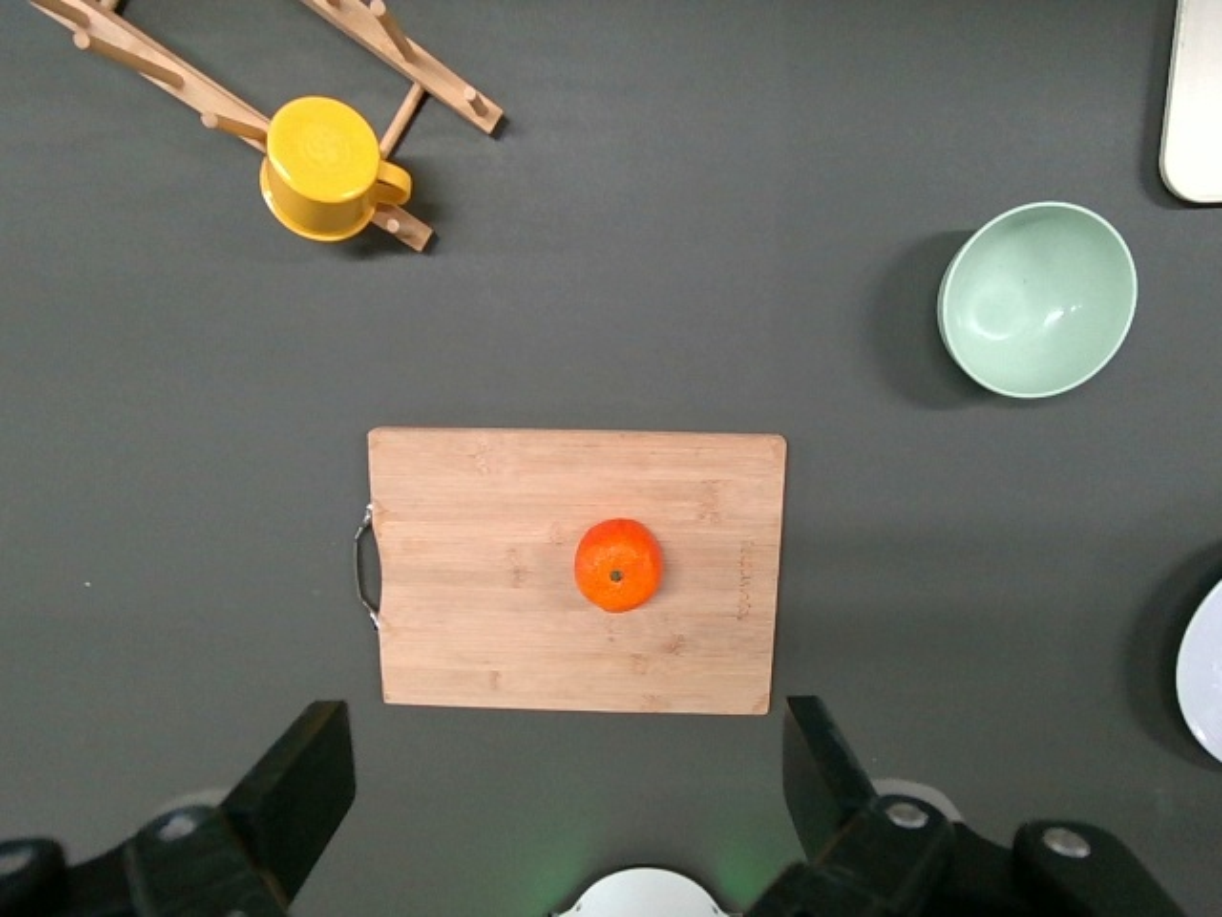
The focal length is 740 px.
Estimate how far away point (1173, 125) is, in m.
0.539
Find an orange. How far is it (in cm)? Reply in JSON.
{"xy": [617, 562], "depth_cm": 54.6}
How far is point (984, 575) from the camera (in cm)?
61.4
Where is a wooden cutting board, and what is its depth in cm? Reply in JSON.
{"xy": [482, 511], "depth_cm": 60.3}
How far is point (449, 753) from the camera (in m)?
0.657
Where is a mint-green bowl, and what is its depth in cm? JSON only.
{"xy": [1037, 297], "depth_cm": 55.7}
